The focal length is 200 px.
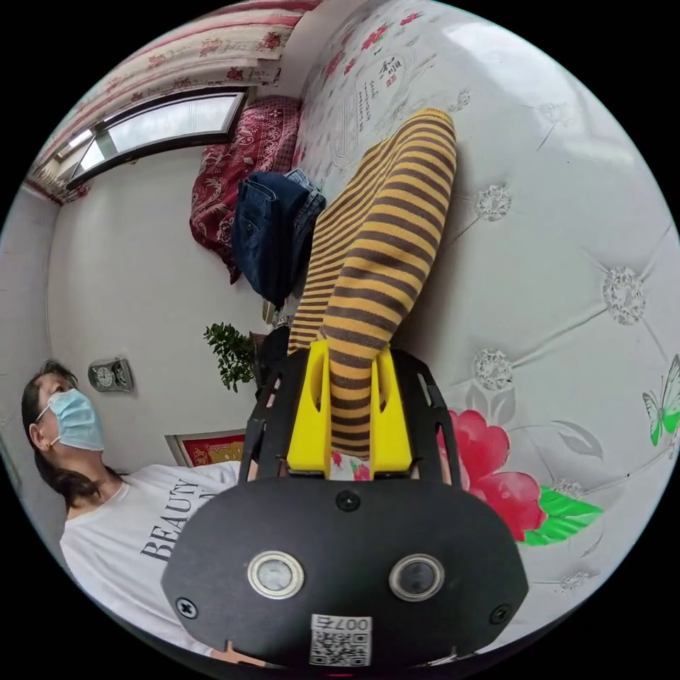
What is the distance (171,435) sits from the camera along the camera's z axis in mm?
1377

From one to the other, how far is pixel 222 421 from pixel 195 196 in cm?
172.0

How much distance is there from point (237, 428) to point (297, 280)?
1.519m

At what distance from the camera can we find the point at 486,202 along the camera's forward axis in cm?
11.0

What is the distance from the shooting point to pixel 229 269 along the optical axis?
1240mm

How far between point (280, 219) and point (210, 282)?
1198mm

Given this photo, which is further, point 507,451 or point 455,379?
point 455,379

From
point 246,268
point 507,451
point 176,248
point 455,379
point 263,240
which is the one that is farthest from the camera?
point 176,248

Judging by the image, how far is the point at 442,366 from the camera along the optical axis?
17.4 cm

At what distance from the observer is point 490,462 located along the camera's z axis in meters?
0.123

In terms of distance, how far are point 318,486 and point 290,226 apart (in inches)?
21.35

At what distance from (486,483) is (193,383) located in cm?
181.5

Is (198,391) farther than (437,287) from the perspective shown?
Yes

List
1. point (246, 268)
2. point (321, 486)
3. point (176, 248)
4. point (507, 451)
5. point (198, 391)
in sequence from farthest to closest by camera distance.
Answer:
1. point (198, 391)
2. point (176, 248)
3. point (246, 268)
4. point (507, 451)
5. point (321, 486)

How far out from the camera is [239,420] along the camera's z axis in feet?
5.116

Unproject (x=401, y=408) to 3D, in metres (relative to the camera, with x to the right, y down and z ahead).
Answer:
(0.024, 0.025, 0.076)

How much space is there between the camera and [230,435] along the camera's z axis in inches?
64.81

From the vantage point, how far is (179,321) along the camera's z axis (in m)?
1.213

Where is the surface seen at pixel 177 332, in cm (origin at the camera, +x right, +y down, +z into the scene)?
(-126.1, -11.0, 121.8)

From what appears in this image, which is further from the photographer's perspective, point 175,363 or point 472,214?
point 175,363

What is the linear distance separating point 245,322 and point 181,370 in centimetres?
66.9

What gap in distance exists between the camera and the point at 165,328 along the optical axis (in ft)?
3.829

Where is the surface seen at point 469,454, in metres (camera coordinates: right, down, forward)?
(0.116, 0.097, 0.142)
